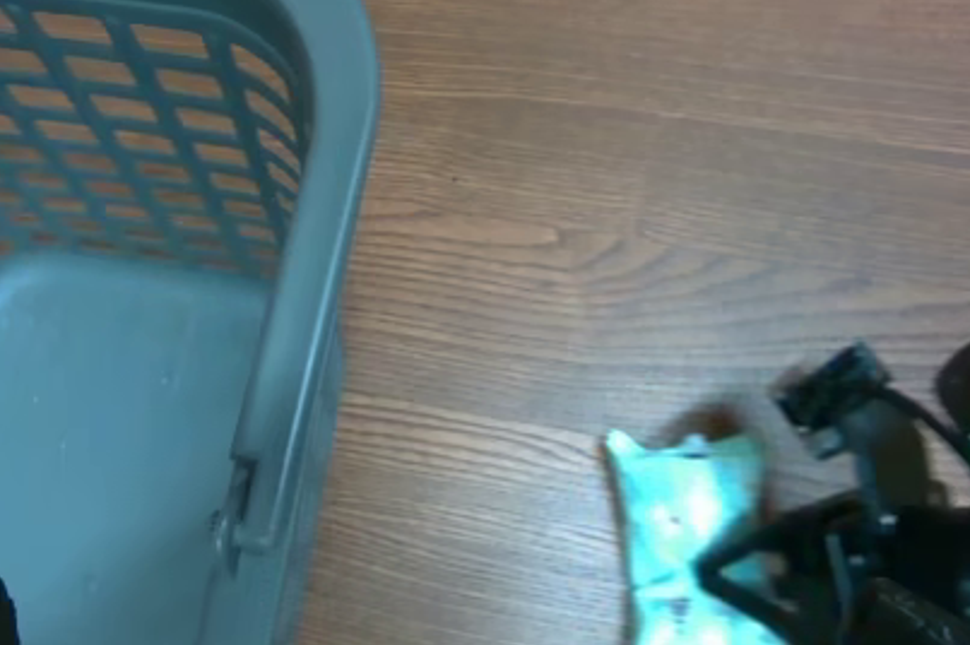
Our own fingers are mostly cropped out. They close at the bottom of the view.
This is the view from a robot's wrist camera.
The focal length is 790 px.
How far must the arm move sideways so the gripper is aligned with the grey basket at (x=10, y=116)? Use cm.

16.8 cm left.

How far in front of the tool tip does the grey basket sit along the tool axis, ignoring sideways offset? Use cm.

About 25.7 cm.

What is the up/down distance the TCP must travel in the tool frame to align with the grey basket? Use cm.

1.6 cm up.

